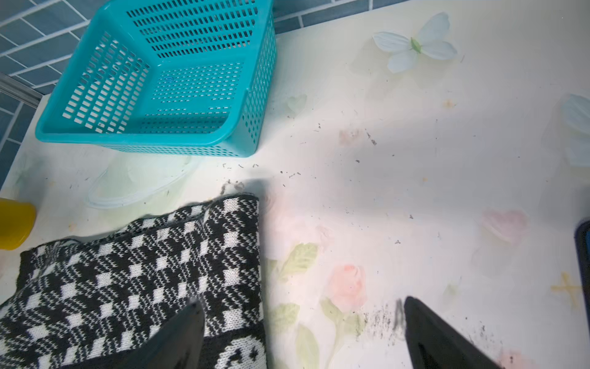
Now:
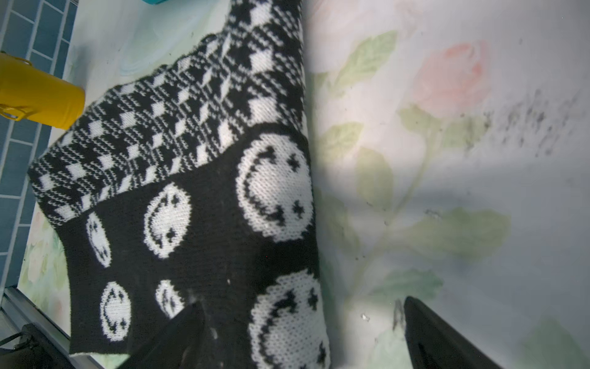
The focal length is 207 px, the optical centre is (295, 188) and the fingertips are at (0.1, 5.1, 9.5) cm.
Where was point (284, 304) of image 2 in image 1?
out of view
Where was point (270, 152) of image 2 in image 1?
[238, 354]
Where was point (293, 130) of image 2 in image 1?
[253, 326]
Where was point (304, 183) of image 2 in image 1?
[261, 364]
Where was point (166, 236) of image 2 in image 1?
out of view
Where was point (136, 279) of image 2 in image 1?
out of view
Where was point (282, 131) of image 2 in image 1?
[246, 333]
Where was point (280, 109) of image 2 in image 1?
[244, 316]
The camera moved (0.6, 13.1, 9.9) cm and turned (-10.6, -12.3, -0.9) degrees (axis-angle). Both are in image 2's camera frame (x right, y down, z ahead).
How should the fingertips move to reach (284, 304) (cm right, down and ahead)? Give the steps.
Match in image 1: out of view, so can't triangulate
Depth by eye ≈ 12.2 cm
Right of the camera ≈ -0.6 cm
Down from the camera ≈ 6.4 cm
From the fingertips = (right, down, depth) - fingertips = (-0.6, 6.4, 12.2) - (0.1, 5.1, 9.5) = (-0.7, 1.3, 2.7) cm
Would closing now pinch that exact spot? no
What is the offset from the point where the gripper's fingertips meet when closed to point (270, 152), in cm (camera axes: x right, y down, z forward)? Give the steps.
Match in image 1: (238, 354)
Lens distortion: small, but non-square pixels can throw off triangulation
Depth by eye ≈ 13.5 cm
Right of the camera ≈ -1.6 cm
Down from the camera ≈ -2.2 cm
From the fingertips = (right, down, depth) - fingertips = (-1.6, -2.2, 13.5) - (0.1, 5.1, 9.5) = (-1.7, -7.3, 4.0) cm
Would closing now pinch that exact spot? no
